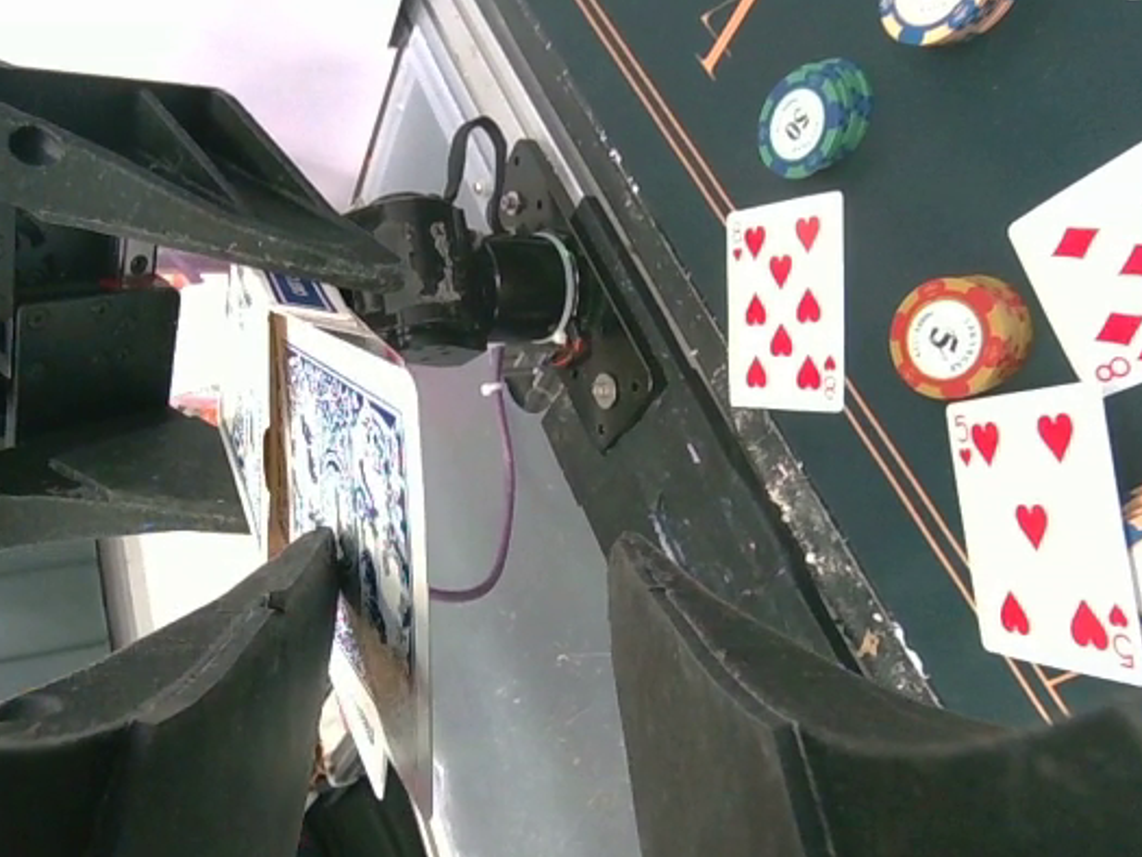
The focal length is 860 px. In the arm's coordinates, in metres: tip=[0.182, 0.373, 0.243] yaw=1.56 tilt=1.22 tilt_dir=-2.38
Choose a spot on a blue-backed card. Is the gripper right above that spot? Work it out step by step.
Blue-backed card: at (355, 425)
Where the gripper would land: (1107, 463)
Error right in the picture ≈ -0.002 m
Error up in the picture ≈ 0.023 m
Picture right, in the arm's axes = (cos(yaw), sin(yaw)) = (cos(1.56), sin(1.56)) = (0.011, 1.000)
Picture up, in the arm's axes = (-sin(yaw), cos(yaw)) = (-1.000, 0.011)
Move = error right × picture right + error up × picture up = -0.002 × (0.011, 1.000) + 0.023 × (-1.000, 0.011) = (-0.023, -0.002) m
New position = tip + move = (0.182, 0.373) + (-0.023, -0.002) = (0.159, 0.371) m
Distance to move = √((-0.023)² + (-0.002)²) = 0.023 m
Lined up (within 0.02 m)? 0.023 ≥ 0.02, so no
